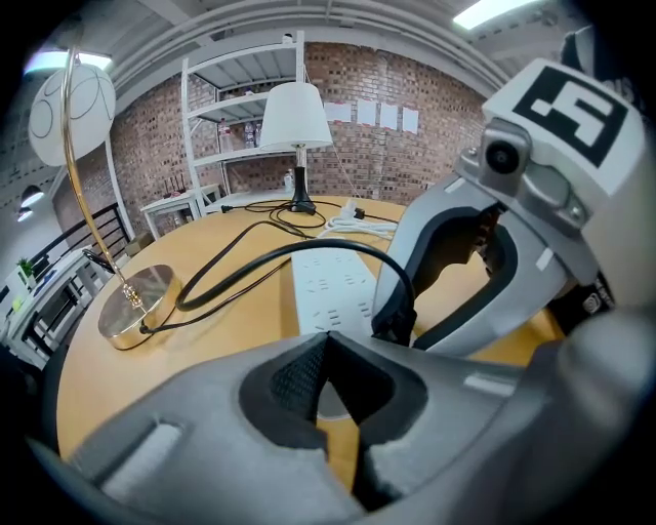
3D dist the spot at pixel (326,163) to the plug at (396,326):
195 centimetres.
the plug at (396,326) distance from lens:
8 centimetres.
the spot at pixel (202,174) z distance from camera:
151 centimetres.
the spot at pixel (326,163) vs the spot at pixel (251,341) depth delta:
152 centimetres.
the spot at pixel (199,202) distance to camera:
111 centimetres.
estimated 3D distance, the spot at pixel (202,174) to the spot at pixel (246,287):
226 centimetres.
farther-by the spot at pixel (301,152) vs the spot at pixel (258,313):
25 centimetres.
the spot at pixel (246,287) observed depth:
20 centimetres.
